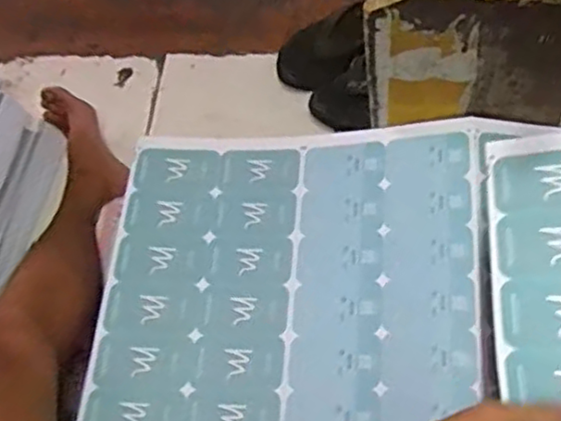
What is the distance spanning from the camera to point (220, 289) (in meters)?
0.743

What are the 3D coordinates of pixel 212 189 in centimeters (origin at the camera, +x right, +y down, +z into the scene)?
(-7.4, -2.4, 79.5)

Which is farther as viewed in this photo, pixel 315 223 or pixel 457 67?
pixel 315 223

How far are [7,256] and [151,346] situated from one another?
0.377 metres

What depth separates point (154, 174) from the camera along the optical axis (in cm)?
81.3

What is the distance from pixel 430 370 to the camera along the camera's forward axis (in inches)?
25.15

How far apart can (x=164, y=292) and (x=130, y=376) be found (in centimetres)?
9.1

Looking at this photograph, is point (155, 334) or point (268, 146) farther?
point (268, 146)

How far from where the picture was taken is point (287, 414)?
0.670 m

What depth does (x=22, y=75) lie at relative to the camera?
49.51 inches

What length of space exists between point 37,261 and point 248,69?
47.5 centimetres

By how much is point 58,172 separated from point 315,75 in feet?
1.351

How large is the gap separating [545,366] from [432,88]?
36.3 cm

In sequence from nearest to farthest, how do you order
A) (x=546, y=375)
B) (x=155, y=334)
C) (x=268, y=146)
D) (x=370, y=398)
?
(x=546, y=375), (x=370, y=398), (x=155, y=334), (x=268, y=146)

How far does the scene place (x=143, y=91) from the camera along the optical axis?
1175mm

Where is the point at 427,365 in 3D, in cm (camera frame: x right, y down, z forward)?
(14.3, 15.2, 64.2)

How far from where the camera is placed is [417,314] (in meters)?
0.664

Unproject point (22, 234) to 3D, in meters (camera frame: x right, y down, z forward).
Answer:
(-0.354, 0.034, 1.024)

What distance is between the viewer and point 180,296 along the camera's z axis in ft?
2.446

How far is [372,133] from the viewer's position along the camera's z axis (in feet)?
2.511

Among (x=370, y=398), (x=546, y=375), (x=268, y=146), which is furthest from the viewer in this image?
(x=268, y=146)

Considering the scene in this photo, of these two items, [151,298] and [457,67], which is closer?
[457,67]

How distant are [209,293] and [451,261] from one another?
260 mm
